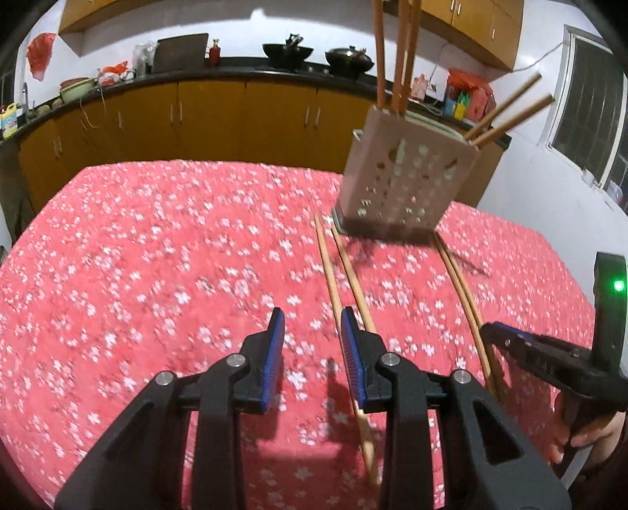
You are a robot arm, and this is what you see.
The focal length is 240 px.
**I'm trying to figure out how much farther back the spot at pixel (274, 101) is than the spot at pixel (431, 161). Any idea?
1. 453 millimeters 2. 859 millimeters 3. 1629 millimeters**
2

**I'm trying to figure out how much farther back the spot at pixel (343, 59) is than the spot at pixel (259, 228). Any idea?
1. 393 millimeters 2. 838 millimeters**
2

**I'm trying to figure out how much farther back the spot at pixel (484, 163) is than the perforated holder at pixel (406, 181). Any idea?
1. 1207 millimeters 2. 564 millimeters**
1

**I'm trying to figure out how much farther back the spot at pixel (318, 332) is than the spot at pixel (269, 428). Any idea?
1. 85 millimeters 2. 58 millimeters**
2

**Let me check the distance from the spot at pixel (343, 59) to the perforated holder at pixel (406, 181).
1. 2747 millimeters 2. 5372 millimeters 3. 1404 millimeters 4. 10506 millimeters**
3

